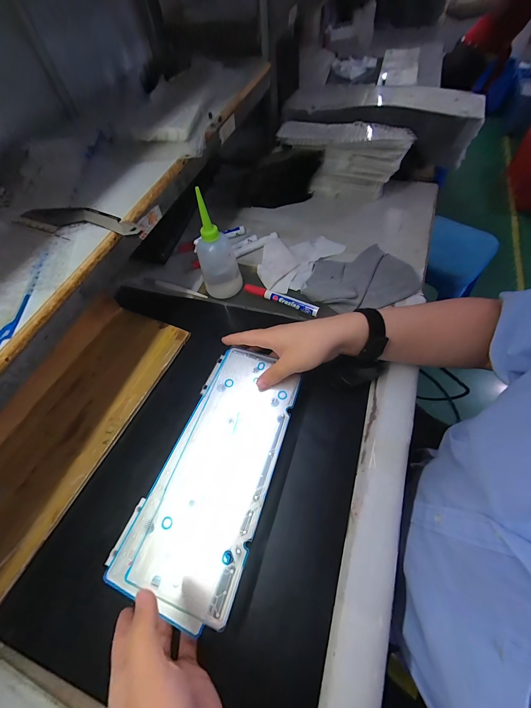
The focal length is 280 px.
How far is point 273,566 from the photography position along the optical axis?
31.1cm

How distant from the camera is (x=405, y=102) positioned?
25.17 inches

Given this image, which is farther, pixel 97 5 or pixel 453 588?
pixel 97 5

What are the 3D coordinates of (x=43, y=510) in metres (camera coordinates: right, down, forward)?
(-0.272, 0.192, 0.346)

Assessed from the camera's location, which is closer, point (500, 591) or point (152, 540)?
point (500, 591)

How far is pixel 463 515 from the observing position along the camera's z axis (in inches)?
10.46

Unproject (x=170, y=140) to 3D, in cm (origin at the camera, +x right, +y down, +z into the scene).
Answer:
(-12.9, -29.0, 38.4)

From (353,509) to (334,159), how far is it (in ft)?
2.121

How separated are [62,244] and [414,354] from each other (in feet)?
1.418

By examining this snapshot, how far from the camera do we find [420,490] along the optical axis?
1.239ft

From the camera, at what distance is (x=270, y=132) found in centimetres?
70.0

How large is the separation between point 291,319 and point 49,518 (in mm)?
424

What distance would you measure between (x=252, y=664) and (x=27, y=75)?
2.618ft

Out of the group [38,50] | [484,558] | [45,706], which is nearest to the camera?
[484,558]

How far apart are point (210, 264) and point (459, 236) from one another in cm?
108.2

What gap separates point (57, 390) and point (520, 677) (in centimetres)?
55.6

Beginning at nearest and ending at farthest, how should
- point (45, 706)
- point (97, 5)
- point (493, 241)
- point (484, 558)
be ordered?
point (484, 558) → point (45, 706) → point (97, 5) → point (493, 241)

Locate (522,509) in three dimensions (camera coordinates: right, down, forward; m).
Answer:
(0.190, 0.115, 0.208)

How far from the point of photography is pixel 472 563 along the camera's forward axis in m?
0.236

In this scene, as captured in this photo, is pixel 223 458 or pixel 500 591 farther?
pixel 223 458

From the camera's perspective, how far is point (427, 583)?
280 mm

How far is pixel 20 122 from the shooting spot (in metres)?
0.423

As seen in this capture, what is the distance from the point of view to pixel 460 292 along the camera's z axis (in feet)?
3.710
